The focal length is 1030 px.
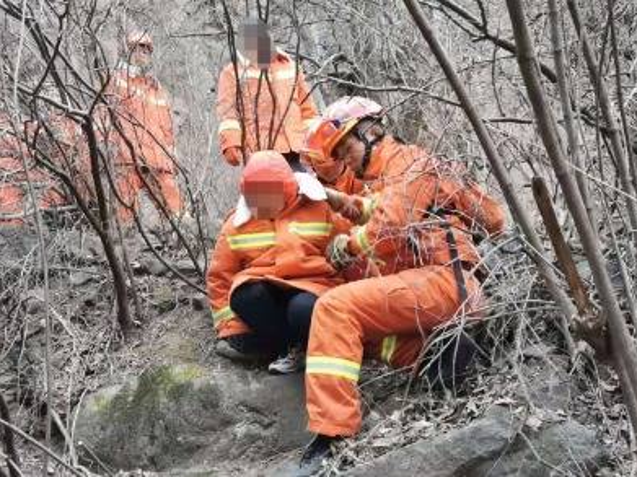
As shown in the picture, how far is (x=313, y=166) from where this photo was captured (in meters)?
5.11

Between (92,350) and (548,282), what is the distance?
14.7 feet

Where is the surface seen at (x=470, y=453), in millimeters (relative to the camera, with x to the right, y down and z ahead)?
(601, 853, 4111)

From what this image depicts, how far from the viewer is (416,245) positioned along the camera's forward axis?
4414mm

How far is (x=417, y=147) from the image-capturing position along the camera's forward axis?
4.51 m

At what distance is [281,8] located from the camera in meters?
6.42

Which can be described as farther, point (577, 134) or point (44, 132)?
point (44, 132)

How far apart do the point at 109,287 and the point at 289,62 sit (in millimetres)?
1714

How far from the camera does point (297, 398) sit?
5.03 meters

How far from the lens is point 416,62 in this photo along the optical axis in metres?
5.56

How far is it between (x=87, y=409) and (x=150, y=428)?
1.39 ft

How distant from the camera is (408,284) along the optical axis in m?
4.41

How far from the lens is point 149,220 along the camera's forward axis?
6826mm

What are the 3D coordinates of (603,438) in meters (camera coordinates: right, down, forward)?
(1.12, 0.79, 4.09)

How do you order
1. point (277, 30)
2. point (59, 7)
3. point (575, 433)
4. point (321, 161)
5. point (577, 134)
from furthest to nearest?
point (277, 30)
point (59, 7)
point (321, 161)
point (575, 433)
point (577, 134)

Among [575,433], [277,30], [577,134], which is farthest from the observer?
[277,30]

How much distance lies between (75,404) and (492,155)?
14.2 feet

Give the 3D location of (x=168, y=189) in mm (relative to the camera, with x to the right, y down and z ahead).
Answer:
(-917, -299, 6320)

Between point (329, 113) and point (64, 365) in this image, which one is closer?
point (329, 113)

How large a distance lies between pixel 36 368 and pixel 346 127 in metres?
2.34

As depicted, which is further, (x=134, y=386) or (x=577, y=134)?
(x=134, y=386)

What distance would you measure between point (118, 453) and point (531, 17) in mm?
2968

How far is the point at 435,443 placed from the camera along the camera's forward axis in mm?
4160
